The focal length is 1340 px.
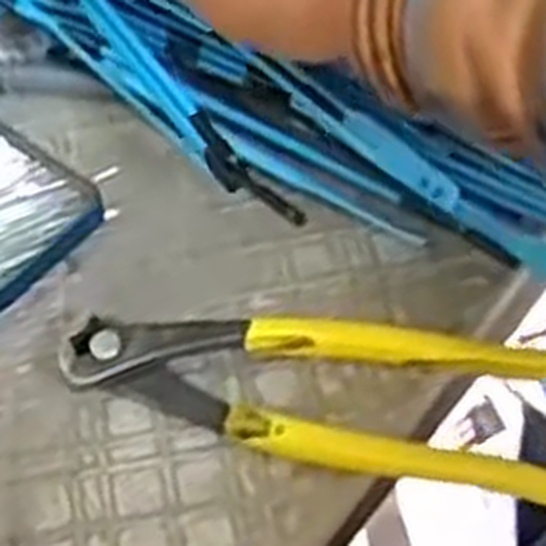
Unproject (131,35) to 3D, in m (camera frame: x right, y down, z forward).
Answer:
(-0.055, -0.091, 0.513)

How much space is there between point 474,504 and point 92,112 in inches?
18.49

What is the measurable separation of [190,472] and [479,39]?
0.166 meters

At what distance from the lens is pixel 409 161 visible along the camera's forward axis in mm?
464

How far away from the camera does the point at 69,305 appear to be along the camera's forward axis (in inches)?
18.48

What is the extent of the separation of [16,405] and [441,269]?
0.154m

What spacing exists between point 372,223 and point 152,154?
9.6cm

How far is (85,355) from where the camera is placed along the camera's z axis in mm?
449

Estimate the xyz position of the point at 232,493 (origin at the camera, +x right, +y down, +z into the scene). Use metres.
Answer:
(-0.013, 0.070, 0.426)

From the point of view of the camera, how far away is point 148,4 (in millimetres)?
511

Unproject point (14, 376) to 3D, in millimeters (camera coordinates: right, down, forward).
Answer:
(-88, 35, 454)

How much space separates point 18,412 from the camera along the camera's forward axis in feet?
1.461

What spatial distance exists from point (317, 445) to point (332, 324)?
44mm

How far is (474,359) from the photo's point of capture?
436 millimetres

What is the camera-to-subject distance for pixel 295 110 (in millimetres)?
484

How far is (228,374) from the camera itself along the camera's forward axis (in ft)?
1.485

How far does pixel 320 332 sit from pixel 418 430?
0.148 ft

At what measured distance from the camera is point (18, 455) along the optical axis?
17.17 inches
